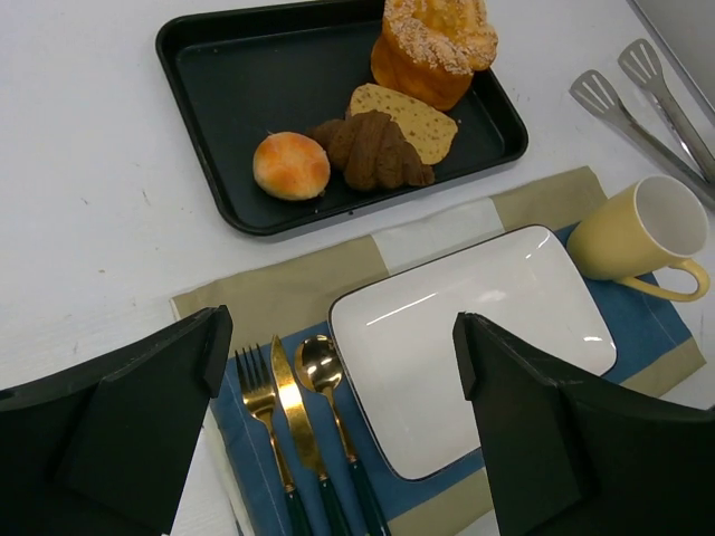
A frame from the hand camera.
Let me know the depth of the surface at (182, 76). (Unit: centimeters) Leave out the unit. 42.0
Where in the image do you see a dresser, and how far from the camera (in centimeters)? Not found
